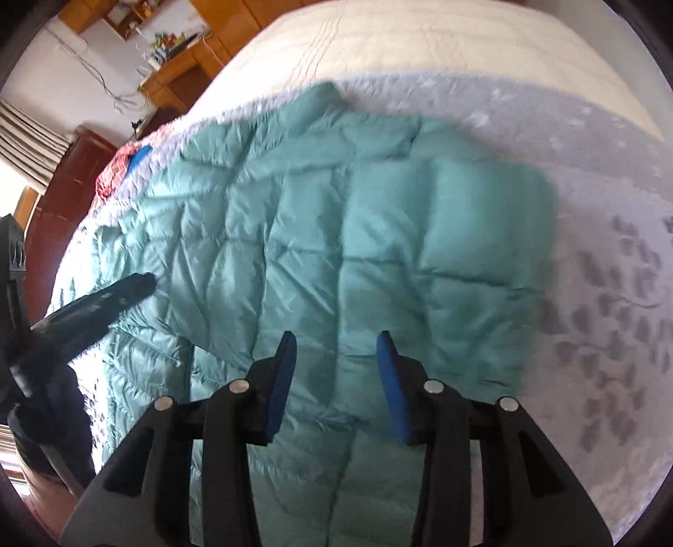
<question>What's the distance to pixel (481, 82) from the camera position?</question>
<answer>I'd say 8.1 inches.</answer>
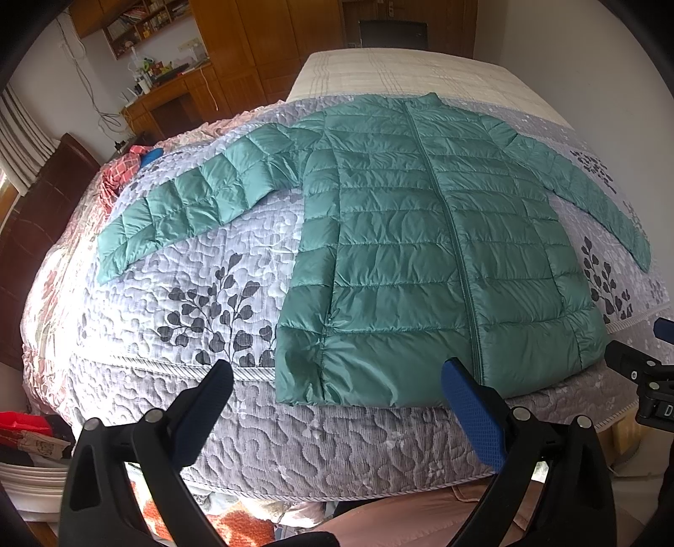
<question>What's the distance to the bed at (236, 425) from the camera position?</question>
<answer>I'd say 10.0 inches.</answer>
